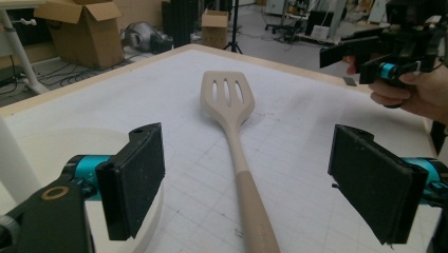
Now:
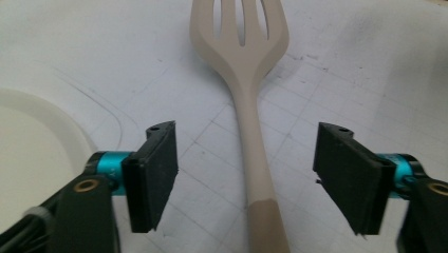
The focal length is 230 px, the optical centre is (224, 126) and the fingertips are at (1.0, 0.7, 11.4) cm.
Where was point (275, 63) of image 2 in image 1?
[248, 115]
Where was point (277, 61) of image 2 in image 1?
[249, 114]
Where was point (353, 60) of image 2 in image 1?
[294, 115]
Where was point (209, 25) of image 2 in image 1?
[210, 97]
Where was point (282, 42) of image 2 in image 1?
[251, 104]
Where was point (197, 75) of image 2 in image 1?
[203, 123]
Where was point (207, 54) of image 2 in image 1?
[210, 111]
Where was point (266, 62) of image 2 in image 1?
[243, 115]
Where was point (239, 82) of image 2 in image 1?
[228, 124]
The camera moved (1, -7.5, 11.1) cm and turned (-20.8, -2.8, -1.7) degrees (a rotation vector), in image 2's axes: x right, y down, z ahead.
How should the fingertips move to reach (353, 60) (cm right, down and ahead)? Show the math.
Same point in image 1: (294, 115)
Lens distortion: small
Without the rotation = (294, 115) rotated by (20.8, 2.8, 1.7) degrees = (315, 27)
Shift in x = 315 - 353 = -38 px
Pixels from centre = 315 - 224 = 91 px
Depth = (focal length × move right - pixels from centre × move ahead) / shift = (230 × 1 - 91 × 11.1) / (-38) = (230 - 1010.1) / (-38) = -780.1 / (-38) = 20.5 cm
Right of the camera = (x - centre x) × depth / focal length = (353 - 224) × 20.5 / 230 = 11.5 cm
Down from the camera = (y - centre y) × depth / focal length = (60 - 126) × 20.5 / 230 = -5.9 cm
From the fingertips = (right, down, depth) - fingertips = (11.5, -5.9, 20.5) - (1.0, 0.7, 11.4) = (10.5, -6.6, 9.1) cm
If I closed now, would that point be between the fingertips? no
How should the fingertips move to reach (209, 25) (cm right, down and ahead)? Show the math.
Same point in image 1: (210, 97)
Lens distortion: small
Without the rotation = (210, 97) rotated by (20.8, 2.8, 1.7) degrees = (223, 4)
Shift in y = 4 - 25 = -21 px
Pixels from centre = 4 - 126 = -122 px
Depth = (focal length × move down - pixels from centre × move ahead) / shift = (230 × (-7.5) - (-122) × 11.1) / (-21) = (-1725 - (-1354.2)) / (-21) = -370.8 / (-21) = 17.7 cm
Right of the camera = (x - centre x) × depth / focal length = (209 - 224) × 17.7 / 230 = -1.2 cm
Down from the camera = (y - centre y) × depth / focal length = (25 - 126) × 17.7 / 230 = -7.8 cm
From the fingertips = (right, down, depth) - fingertips = (-1.2, -7.8, 17.7) - (1.0, 0.7, 11.4) = (-2.2, -8.5, 6.3) cm
If I closed now, would that point be between the fingertips? no
